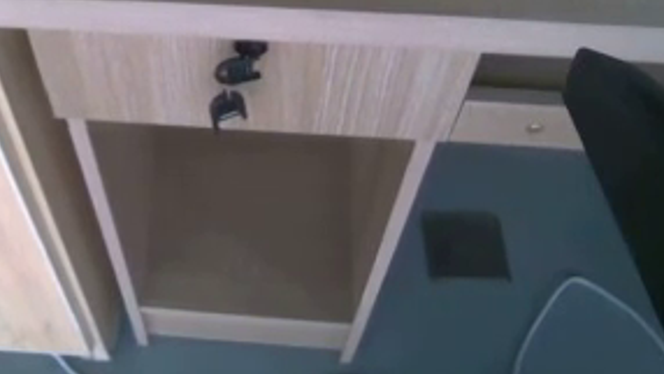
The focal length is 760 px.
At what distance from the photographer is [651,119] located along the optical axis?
0.121 metres

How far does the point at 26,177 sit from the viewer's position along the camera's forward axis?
2.033 ft

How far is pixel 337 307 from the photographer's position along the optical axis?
1.004 meters

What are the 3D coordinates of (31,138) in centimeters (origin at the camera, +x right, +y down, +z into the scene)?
(-24.1, -3.7, 58.8)

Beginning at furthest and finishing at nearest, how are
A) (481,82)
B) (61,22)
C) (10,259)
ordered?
1. (10,259)
2. (481,82)
3. (61,22)

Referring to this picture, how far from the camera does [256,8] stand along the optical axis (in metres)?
0.442

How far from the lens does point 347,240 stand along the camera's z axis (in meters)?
1.052

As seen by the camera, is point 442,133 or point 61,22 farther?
point 442,133

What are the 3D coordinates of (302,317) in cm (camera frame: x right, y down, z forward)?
(-3.9, 16.3, 99.3)

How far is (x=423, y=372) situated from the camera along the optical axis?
111.1 centimetres

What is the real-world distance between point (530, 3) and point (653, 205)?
0.367 meters

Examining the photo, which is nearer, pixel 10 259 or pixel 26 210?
pixel 26 210

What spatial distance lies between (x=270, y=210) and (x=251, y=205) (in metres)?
0.026

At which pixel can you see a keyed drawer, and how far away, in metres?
(242, 89), 0.526 metres

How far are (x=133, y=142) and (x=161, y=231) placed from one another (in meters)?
0.220

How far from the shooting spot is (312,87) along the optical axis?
1.733 feet

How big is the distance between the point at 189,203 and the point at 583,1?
27.20 inches

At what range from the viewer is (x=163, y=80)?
518 mm
